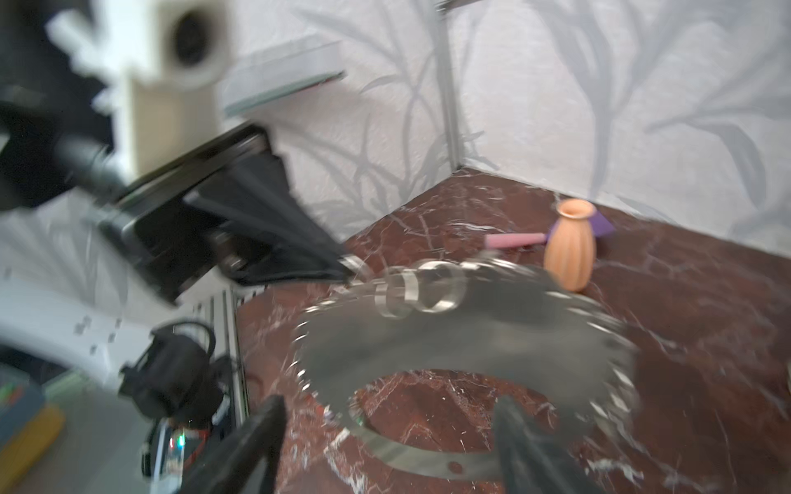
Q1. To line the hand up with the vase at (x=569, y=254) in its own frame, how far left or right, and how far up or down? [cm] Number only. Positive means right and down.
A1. +25.4, +8.8

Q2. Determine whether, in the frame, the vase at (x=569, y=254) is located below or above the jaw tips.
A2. Above

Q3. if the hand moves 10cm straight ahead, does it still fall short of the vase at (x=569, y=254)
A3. Yes

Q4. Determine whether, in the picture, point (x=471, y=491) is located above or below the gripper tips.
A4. Below

